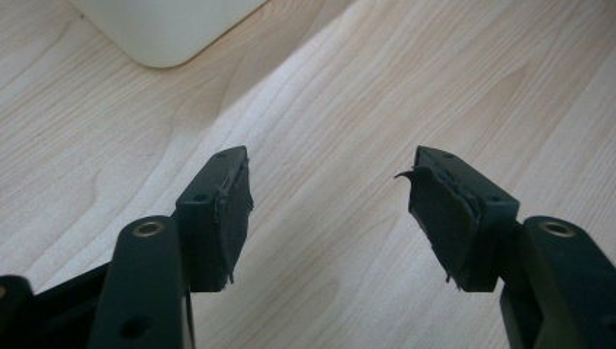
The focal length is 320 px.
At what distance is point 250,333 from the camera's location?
0.488ft

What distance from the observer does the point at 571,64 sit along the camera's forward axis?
0.217 m

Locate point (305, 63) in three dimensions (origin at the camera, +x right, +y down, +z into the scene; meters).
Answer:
(0.000, -0.071, 0.201)

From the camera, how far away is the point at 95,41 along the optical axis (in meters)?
0.195

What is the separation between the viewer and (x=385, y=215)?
0.172 m

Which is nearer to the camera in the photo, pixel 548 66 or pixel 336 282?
pixel 336 282

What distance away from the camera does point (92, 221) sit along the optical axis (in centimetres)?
16.0

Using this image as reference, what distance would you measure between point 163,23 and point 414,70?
152 millimetres

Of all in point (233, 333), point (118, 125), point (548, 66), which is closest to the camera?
point (233, 333)

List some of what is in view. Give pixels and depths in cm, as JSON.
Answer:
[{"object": "tray", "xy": [156, 34], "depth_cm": 16.6}]

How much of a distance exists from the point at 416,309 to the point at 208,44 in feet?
0.632

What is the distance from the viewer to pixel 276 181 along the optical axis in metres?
0.174

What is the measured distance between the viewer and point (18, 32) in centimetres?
19.3

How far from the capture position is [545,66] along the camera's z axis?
0.215 metres

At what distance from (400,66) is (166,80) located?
0.148 meters

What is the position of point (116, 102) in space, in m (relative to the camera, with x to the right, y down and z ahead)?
(-0.111, -0.042, 0.183)

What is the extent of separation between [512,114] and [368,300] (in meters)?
0.149

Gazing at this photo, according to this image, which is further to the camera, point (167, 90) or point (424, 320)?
point (167, 90)
